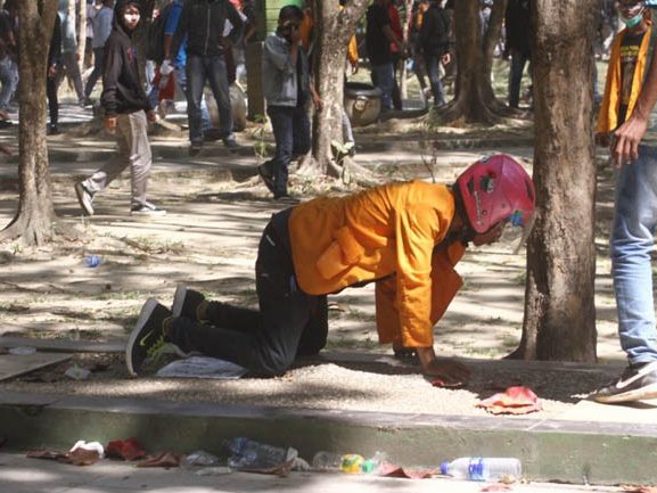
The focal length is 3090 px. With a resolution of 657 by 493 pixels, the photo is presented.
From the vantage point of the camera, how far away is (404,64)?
179 feet

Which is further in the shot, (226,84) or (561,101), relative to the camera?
(226,84)

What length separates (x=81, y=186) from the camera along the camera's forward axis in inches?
1044

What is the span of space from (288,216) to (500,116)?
27804 millimetres

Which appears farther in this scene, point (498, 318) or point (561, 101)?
point (498, 318)

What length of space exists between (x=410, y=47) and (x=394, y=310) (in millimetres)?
43925

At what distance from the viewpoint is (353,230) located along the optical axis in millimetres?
12906

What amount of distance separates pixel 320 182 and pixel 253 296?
35.8 ft

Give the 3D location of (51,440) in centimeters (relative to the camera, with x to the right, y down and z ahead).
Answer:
(-111, 78, 1243)

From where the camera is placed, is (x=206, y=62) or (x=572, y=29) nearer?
(x=572, y=29)

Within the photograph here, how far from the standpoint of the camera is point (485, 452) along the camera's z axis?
11336 mm

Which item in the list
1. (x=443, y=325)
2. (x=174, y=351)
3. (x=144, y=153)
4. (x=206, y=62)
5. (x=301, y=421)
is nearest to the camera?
(x=301, y=421)

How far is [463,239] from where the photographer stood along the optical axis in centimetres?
1311

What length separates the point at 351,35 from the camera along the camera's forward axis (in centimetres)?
3016

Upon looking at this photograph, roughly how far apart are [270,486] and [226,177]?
69.2 ft

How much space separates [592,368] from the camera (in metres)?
13.3

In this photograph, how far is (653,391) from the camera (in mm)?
11758

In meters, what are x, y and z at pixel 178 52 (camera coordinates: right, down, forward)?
(-1.75, -2.25, 35.94)

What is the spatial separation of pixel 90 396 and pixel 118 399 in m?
0.18

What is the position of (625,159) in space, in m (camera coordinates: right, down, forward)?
(1.12, -0.33, 11.65)

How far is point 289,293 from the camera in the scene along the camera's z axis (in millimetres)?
13297

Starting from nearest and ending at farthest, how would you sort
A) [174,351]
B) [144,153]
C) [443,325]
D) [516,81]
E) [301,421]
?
[301,421] < [174,351] < [443,325] < [144,153] < [516,81]

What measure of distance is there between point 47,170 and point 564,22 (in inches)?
378
